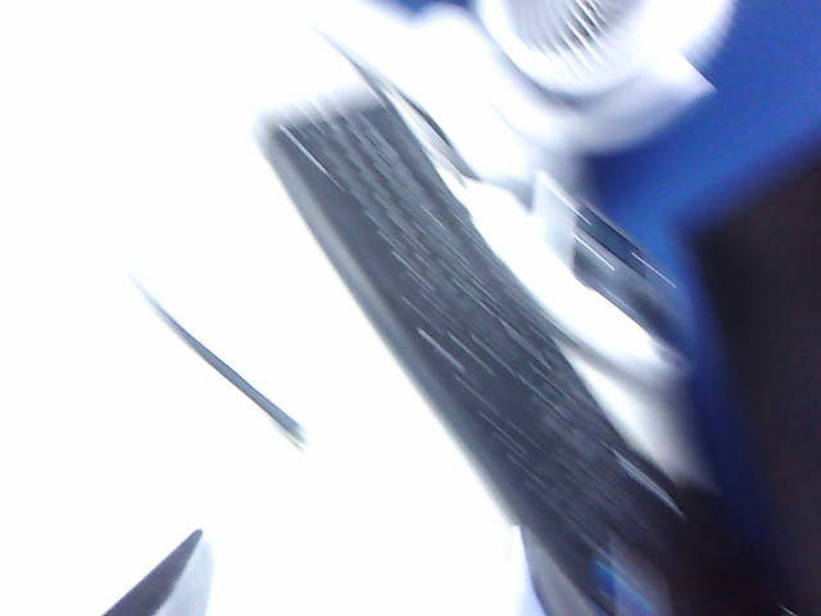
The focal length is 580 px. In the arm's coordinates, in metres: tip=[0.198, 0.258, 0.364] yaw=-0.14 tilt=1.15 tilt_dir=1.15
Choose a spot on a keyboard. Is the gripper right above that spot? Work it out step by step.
Keyboard: pixel (468, 333)
Going straight down, the gripper lands at: (119, 600)
Error right in the image ~ 0.214 m
Error up in the image ~ 0.208 m
Image right, in the arm's axes = (cos(yaw), sin(yaw)) = (cos(-0.14), sin(-0.14)) = (0.990, -0.140)
Image up, in the arm's axes = (-sin(yaw), cos(yaw)) = (0.140, 0.990)
Move = error right * image right + error up * image up = 0.214 * (0.990, -0.140) + 0.208 * (0.140, 0.990) = (0.241, 0.176) m
Target = tip + move = (0.198, 0.258) + (0.241, 0.176) = (0.439, 0.434) m
Length of the move = sqrt(0.241**2 + 0.176**2) = 0.298 m
Lined up (within 0.02 m)? 0.298 >= 0.02, so no
